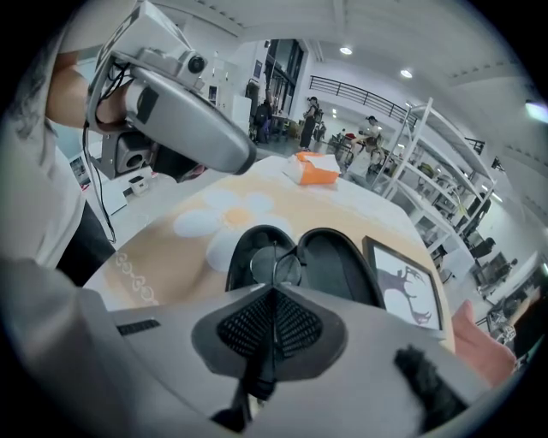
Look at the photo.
the spot at 253,122 depth:
2.59 m.
the spot at 274,150 depth:
2.73 m.
z offset the spot at 246,174 from the spot at 178,156:
0.23 m.
z offset the spot at 228,216 from the spot at 162,242:
0.06 m.
distance from camera to the spot at 349,190:
0.40 m.
real distance the spot at 228,216 to the spot at 274,150:
2.98 m.
